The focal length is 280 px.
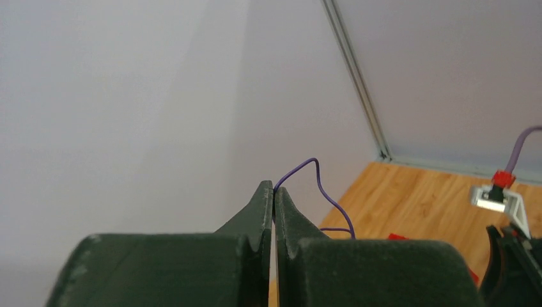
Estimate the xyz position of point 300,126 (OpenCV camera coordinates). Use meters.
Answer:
(0.074, -0.088, 0.824)

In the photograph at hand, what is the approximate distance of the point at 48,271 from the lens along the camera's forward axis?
50.6 centimetres

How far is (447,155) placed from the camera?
890mm

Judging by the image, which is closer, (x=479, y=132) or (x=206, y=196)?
(x=206, y=196)

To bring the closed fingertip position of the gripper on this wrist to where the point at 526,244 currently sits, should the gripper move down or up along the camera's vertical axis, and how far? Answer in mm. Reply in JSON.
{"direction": "down", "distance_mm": 80}

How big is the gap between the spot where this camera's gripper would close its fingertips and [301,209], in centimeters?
73.4

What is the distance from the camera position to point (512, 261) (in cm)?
31.3

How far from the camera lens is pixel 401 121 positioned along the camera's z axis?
93.3 cm

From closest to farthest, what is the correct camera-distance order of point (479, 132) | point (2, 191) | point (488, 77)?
point (2, 191)
point (488, 77)
point (479, 132)

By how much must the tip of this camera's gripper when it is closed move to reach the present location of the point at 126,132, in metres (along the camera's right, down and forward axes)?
(-0.303, -0.068, 0.406)

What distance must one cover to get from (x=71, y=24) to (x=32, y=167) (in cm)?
26.2

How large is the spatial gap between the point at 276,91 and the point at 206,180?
30.5 cm

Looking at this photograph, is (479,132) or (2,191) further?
(479,132)

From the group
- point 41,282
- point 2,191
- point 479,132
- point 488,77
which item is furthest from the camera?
point 479,132

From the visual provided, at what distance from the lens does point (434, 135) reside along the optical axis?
87.8cm

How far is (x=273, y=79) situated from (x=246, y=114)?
127 millimetres

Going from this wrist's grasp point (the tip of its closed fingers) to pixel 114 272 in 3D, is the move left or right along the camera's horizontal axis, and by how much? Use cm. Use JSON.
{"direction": "left", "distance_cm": 1.8}

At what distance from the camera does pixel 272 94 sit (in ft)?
2.469

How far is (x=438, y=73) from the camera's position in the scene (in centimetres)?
74.5

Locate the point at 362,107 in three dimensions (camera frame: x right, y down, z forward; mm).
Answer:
(307, -175, 981)

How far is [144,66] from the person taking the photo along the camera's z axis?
56.2 cm

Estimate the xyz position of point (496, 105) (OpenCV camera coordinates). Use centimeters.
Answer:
(56.2, -12.9, 69.5)

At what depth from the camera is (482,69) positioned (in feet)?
2.185

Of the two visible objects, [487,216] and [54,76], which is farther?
[487,216]

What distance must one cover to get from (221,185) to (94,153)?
283 millimetres

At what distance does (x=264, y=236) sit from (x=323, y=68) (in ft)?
2.745

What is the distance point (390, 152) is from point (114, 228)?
0.931 m
